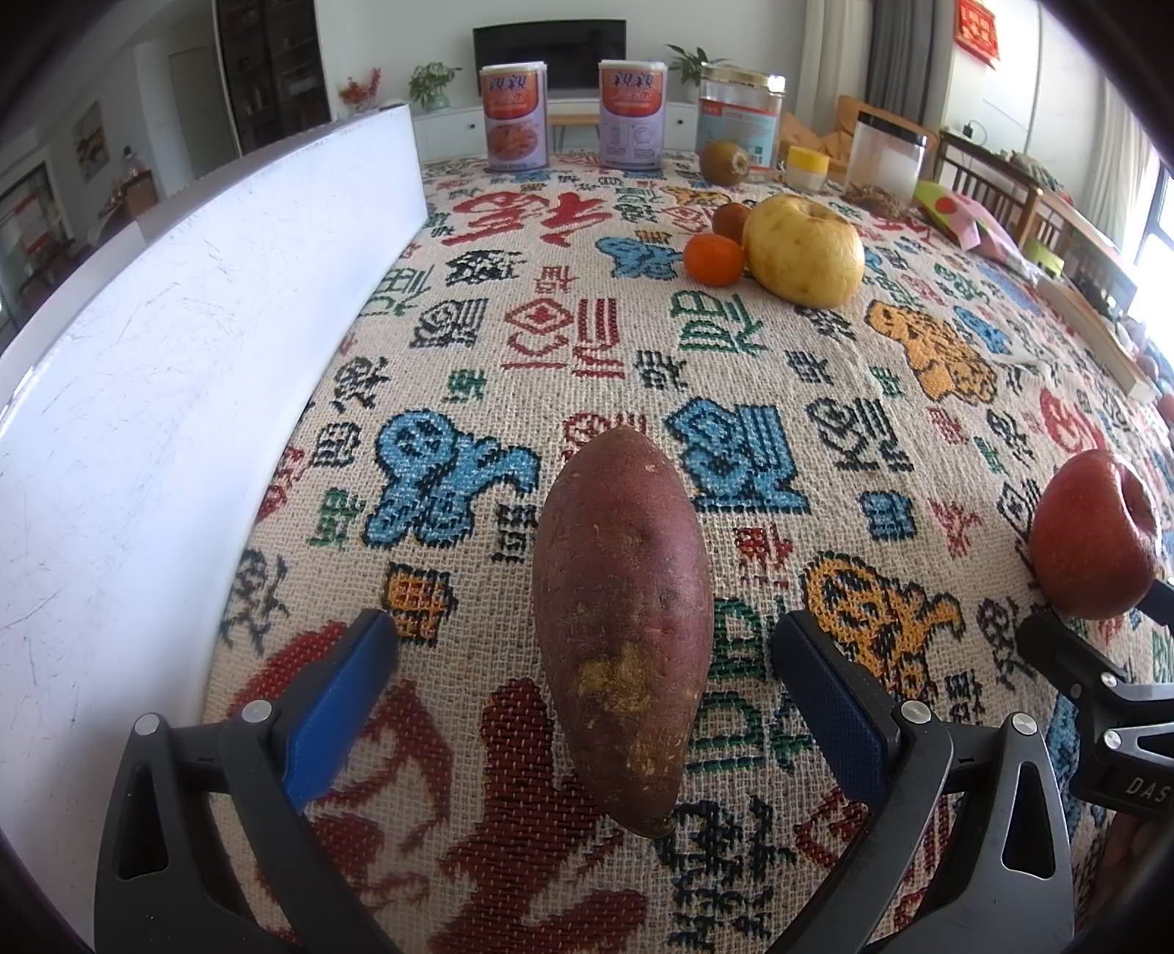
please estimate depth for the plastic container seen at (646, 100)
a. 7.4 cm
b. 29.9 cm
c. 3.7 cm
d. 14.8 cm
b
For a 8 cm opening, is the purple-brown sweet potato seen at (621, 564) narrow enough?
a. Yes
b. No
a
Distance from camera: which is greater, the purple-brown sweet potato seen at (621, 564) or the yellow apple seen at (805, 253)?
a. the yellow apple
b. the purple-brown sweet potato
a
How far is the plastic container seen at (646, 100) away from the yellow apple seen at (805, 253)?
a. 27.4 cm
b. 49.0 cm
a
